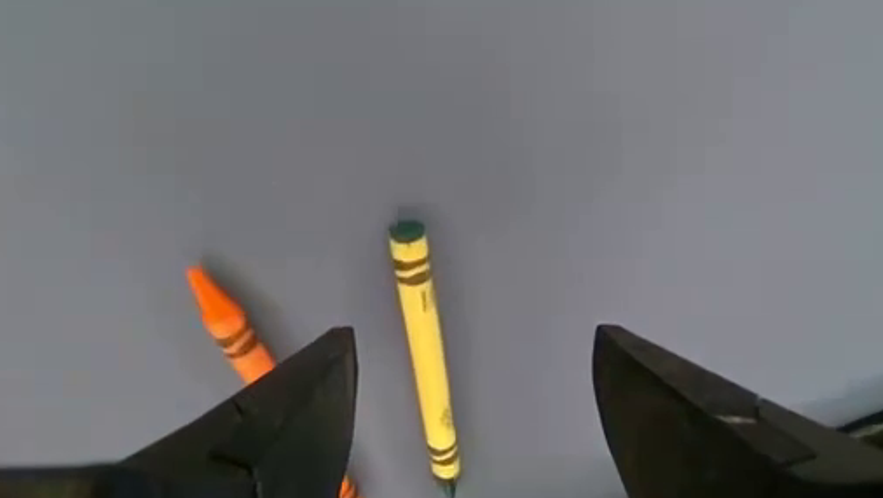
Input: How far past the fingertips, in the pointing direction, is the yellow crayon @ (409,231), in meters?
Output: Approximately 0.026m.
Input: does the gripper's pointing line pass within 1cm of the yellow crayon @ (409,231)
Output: no
